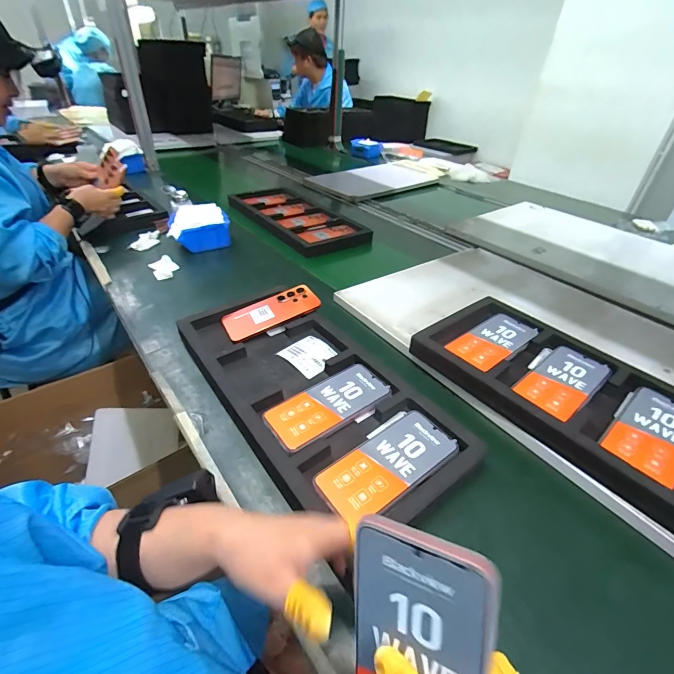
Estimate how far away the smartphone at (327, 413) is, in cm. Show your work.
Opposite edges: (274, 436), (379, 378)
True size across the line of sight: about 16.5 cm
Size in pixels = sqrt((379 - 274)^2 + (436 - 378)^2) = 120 px
Focal length: about 370 px
Distance = focal length * true size / size in pixels = 370 * 16.5 / 120 = 50.9 cm
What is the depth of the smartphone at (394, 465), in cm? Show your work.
Opposite edges: (332, 507), (437, 427)
True size across the line of sight: about 15.7 cm
Size in pixels = sqrt((437 - 332)^2 + (507 - 427)^2) = 132 px
Distance = focal length * true size / size in pixels = 370 * 15.7 / 132 = 44.0 cm
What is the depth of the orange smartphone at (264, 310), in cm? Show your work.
Opposite edges: (225, 332), (314, 293)
True size across the line of sight: about 17.5 cm
Size in pixels = sqrt((314 - 225)^2 + (332 - 293)^2) = 97 px
Distance = focal length * true size / size in pixels = 370 * 17.5 / 97 = 66.8 cm
